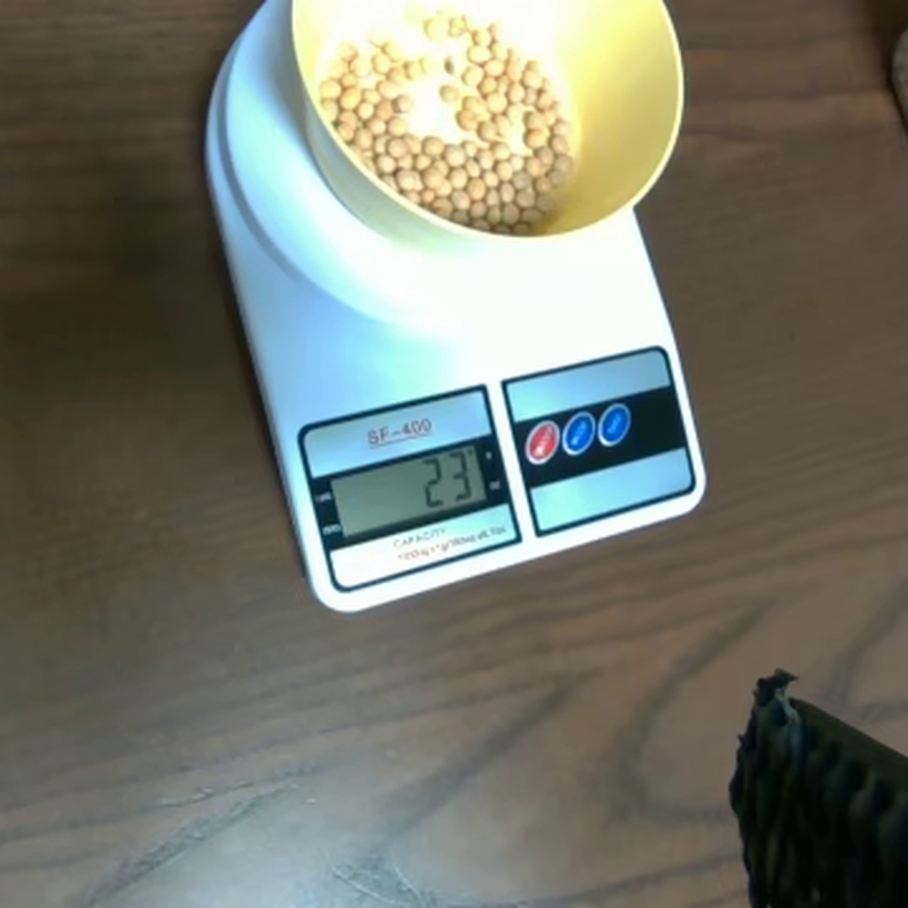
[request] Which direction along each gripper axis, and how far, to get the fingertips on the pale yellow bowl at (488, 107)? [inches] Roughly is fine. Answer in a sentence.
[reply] It's 2 in right, 2 in up and 9 in forward.
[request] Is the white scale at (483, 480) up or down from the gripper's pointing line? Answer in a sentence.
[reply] In the gripper's own frame, the vertical direction toward the white scale at (483, 480) is down.
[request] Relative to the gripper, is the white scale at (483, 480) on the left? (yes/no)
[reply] no
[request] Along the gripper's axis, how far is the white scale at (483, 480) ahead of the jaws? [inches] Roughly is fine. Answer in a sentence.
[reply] That'd be 7 in.
